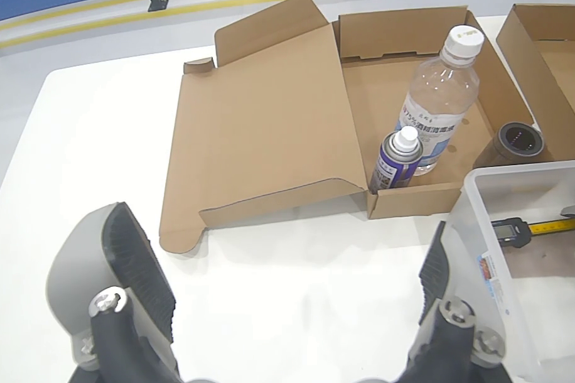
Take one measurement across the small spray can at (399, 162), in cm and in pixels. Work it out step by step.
True size ≈ 4.1 cm
Endpoints: (379, 156), (416, 167)
Size in the image = sqrt((416 - 379)^2 + (167 - 156)^2) = 39 px
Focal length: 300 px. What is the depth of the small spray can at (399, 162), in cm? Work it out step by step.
Depth = focal length * true size / size in the image = 300 * 4.1 / 39 = 31.5 cm
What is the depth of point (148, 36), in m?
2.021
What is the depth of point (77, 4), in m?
2.174
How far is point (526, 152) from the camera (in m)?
0.326
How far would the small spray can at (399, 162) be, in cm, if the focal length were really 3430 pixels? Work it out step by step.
Depth = focal length * true size / size in the image = 3430 * 4.1 / 39 = 360.6 cm
